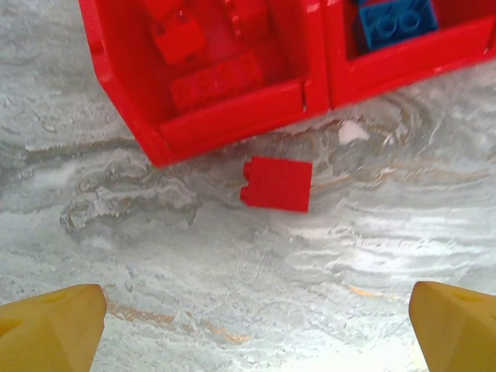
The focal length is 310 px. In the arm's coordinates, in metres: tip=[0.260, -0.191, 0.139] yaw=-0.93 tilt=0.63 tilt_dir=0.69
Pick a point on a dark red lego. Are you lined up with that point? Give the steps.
Dark red lego: pixel (280, 184)
Going straight down, the gripper lands at: (263, 267)
Error right in the picture ~ 0.012 m
Error up in the picture ~ 0.053 m
Picture right, in the arm's axes = (cos(yaw), sin(yaw)) = (cos(-0.93), sin(-0.93)) = (0.598, -0.802)
Picture up, in the arm's axes = (-sin(yaw), cos(yaw)) = (0.802, 0.598)
Move = error right * picture right + error up * picture up = 0.012 * (0.598, -0.802) + 0.053 * (0.802, 0.598) = (0.050, 0.022) m
Goal = tip + move = (0.260, -0.191) + (0.050, 0.022) = (0.310, -0.169) m
Length of the move = sqrt(0.050**2 + 0.022**2) = 0.055 m
Lined up (within 0.02 m)? 0.055 >= 0.02, so no
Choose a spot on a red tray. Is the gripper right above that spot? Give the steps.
Red tray: pixel (264, 74)
Going straight down, the gripper lands at: (263, 267)
Error right in the picture ~ 0.003 m
Error up in the picture ~ 0.141 m
Picture right, in the arm's axes = (cos(yaw), sin(yaw)) = (cos(-0.93), sin(-0.93)) = (0.598, -0.802)
Picture up, in the arm's axes = (-sin(yaw), cos(yaw)) = (0.802, 0.598)
Move = error right * picture right + error up * picture up = 0.003 * (0.598, -0.802) + 0.141 * (0.802, 0.598) = (0.115, 0.082) m
Goal = tip + move = (0.260, -0.191) + (0.115, 0.082) = (0.375, -0.109) m
Length of the move = sqrt(0.115**2 + 0.082**2) = 0.141 m
Lined up (within 0.02 m)? 0.141 >= 0.02, so no
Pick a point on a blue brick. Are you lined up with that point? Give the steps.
Blue brick: pixel (386, 23)
Going straight down, the gripper lands at: (263, 267)
Error right in the picture ~ 0.087 m
Error up in the picture ~ 0.163 m
Picture right, in the arm's axes = (cos(yaw), sin(yaw)) = (cos(-0.93), sin(-0.93)) = (0.598, -0.802)
Picture up, in the arm's axes = (-sin(yaw), cos(yaw)) = (0.802, 0.598)
Move = error right * picture right + error up * picture up = 0.087 * (0.598, -0.802) + 0.163 * (0.802, 0.598) = (0.183, 0.028) m
Goal = tip + move = (0.260, -0.191) + (0.183, 0.028) = (0.443, -0.163) m
Length of the move = sqrt(0.183**2 + 0.028**2) = 0.185 m
Lined up (within 0.02 m)? 0.185 >= 0.02, so no
